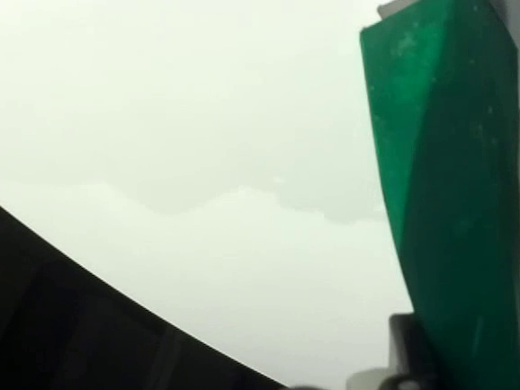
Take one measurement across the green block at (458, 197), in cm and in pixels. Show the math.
True span ≈ 2.9 cm
Edges: (386, 208), (517, 189)
Span in pixels = √((517 − 386)² + (208 − 189)²) = 132 px
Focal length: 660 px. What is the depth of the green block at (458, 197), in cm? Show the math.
Depth = focal length × true span / span in pixels = 660 × 2.9 / 132 = 14.5 cm
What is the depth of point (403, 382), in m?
0.128
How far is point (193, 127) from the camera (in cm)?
25.8
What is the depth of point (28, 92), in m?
0.263
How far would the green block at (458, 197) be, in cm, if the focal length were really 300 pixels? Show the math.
Depth = focal length × true span / span in pixels = 300 × 2.9 / 132 = 6.6 cm
